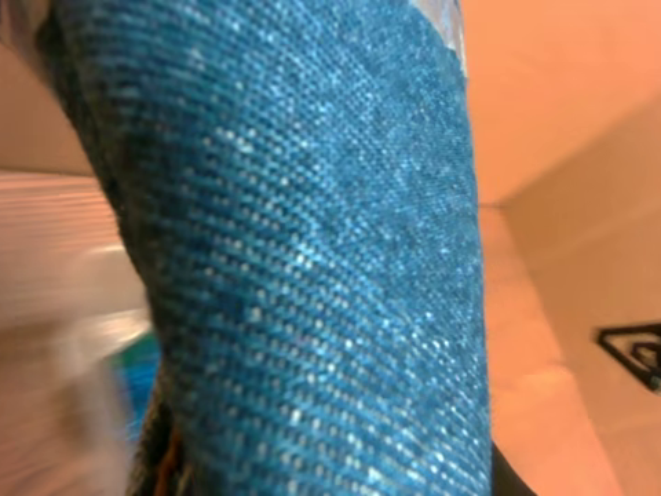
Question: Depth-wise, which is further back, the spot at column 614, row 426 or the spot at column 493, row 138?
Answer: the spot at column 614, row 426

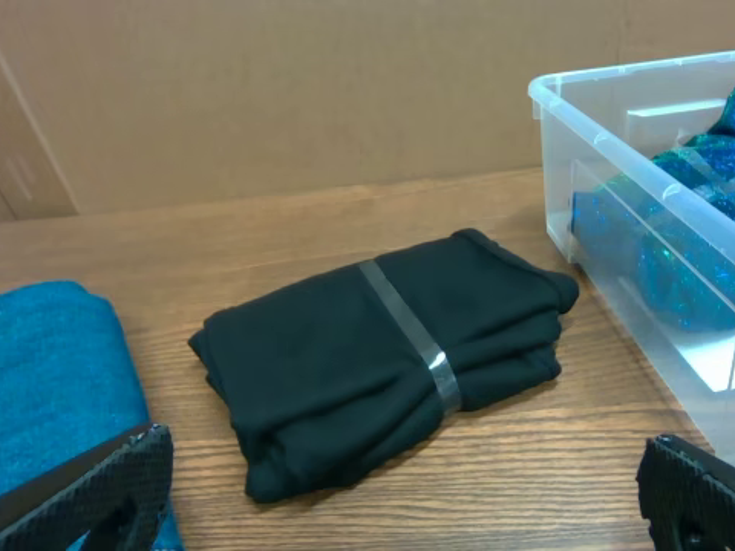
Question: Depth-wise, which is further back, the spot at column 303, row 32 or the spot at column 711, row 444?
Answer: the spot at column 303, row 32

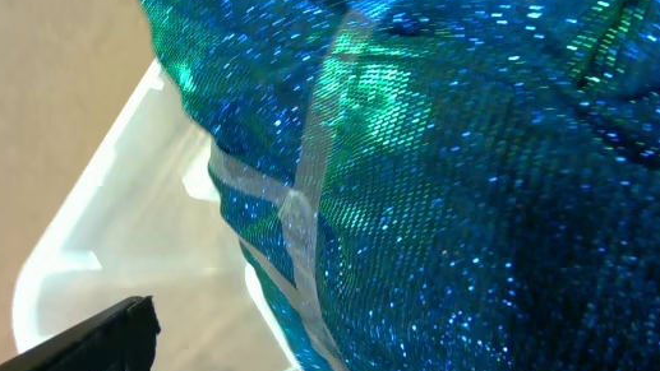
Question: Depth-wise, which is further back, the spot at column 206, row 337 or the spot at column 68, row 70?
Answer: the spot at column 206, row 337

